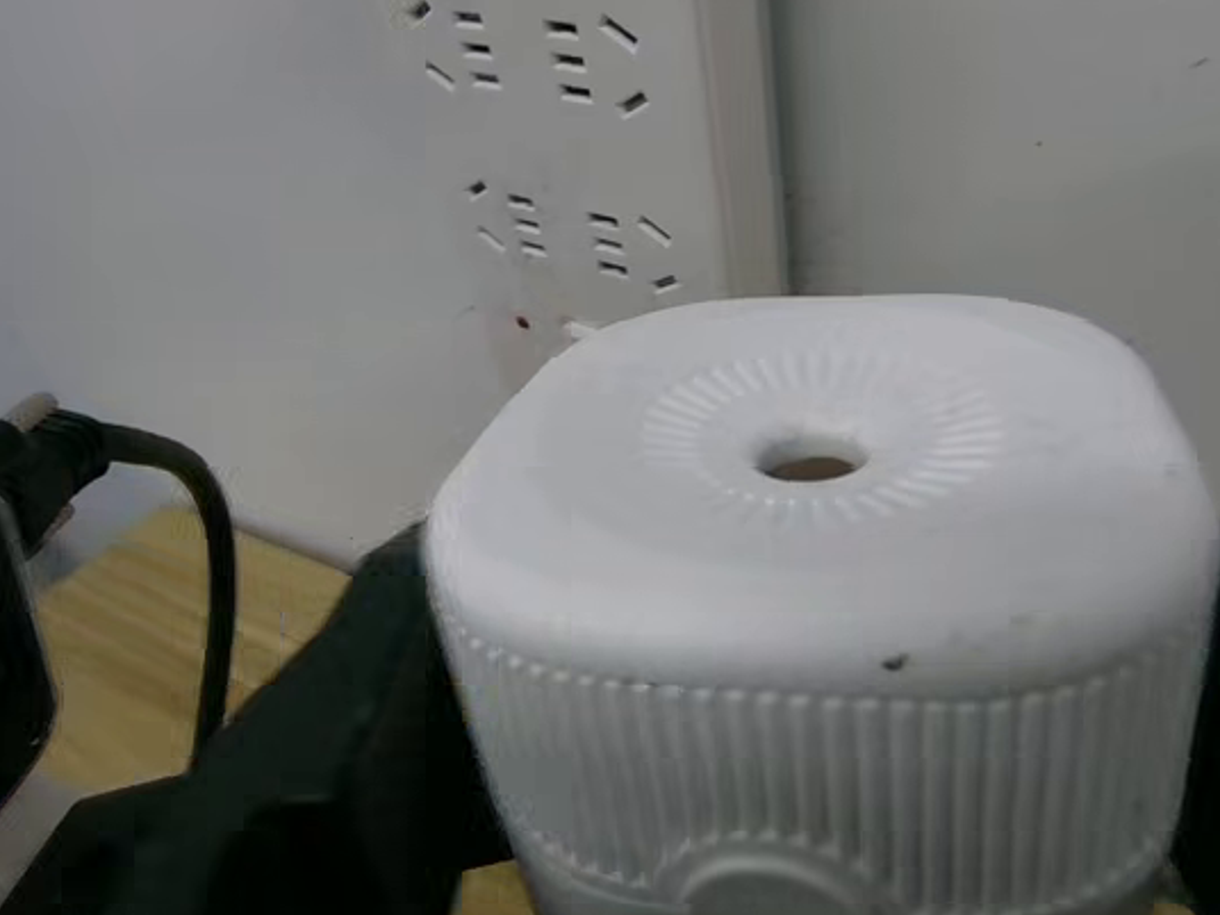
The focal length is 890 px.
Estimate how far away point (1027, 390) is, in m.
0.074
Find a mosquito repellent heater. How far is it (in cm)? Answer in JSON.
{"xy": [825, 588], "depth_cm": 5.6}
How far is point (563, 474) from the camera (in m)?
0.070
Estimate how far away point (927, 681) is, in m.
0.054
